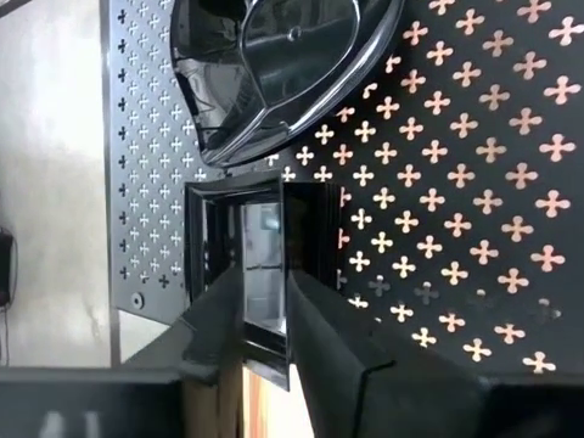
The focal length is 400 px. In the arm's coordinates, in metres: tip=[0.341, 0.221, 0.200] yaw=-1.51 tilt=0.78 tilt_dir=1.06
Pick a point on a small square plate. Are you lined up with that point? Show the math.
Small square plate: pixel (257, 263)
Going straight down, the gripper lands at: (351, 276)
Error right in the image ≈ -0.028 m
Error up in the image ≈ 0.006 m
Image right, in the arm's axes = (cos(yaw), sin(yaw)) = (cos(-1.51), sin(-1.51)) = (0.061, -0.998)
Image up, in the arm's axes = (-sin(yaw), cos(yaw)) = (0.998, 0.061)
Move = error right * image right + error up * image up = -0.028 * (0.061, -0.998) + 0.006 * (0.998, 0.061) = (0.004, 0.028) m
Goal = tip + move = (0.341, 0.221) + (0.004, 0.028) = (0.345, 0.249) m
Distance to move = sqrt(0.004^2 + 0.028^2) = 0.028 m
Lined up (within 0.02 m)? 0.028 >= 0.02, so no
